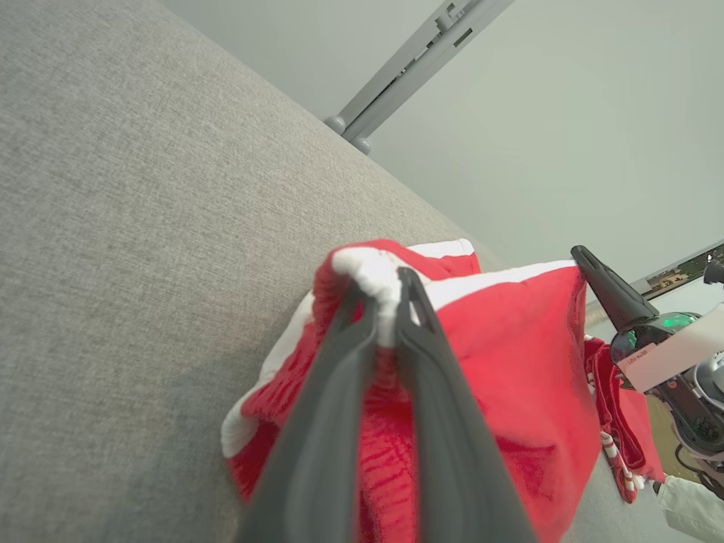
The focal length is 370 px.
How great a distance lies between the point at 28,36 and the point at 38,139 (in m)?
0.059

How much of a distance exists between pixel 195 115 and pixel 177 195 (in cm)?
6.3

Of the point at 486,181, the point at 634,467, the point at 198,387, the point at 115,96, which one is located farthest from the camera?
the point at 486,181

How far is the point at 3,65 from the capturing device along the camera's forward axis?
13.2cm

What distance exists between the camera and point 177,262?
14.5 cm

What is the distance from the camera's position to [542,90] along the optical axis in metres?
0.654

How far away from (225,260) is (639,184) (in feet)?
3.338

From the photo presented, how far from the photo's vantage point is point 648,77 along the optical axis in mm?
641

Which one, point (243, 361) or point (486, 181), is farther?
point (486, 181)

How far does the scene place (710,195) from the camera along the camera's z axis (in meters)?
0.887

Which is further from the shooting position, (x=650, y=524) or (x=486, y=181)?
(x=486, y=181)

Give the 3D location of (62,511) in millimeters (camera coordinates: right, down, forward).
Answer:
(-74, 60, 91)

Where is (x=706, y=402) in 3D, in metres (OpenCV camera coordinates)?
(0.226, 0.087, 0.228)

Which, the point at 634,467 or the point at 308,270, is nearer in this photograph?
the point at 308,270

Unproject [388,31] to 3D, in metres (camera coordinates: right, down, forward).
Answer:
(0.043, -0.382, 0.566)

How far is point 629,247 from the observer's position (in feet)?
3.348

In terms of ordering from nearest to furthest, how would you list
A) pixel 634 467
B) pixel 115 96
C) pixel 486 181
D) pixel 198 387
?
pixel 198 387 < pixel 115 96 < pixel 634 467 < pixel 486 181

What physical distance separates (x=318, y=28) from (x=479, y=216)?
54.8 cm

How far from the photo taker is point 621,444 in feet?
1.264

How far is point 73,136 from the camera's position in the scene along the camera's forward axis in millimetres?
139

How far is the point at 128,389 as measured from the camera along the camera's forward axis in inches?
4.44

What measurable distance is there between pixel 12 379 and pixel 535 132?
2.712 feet

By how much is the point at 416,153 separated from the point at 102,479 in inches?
28.94
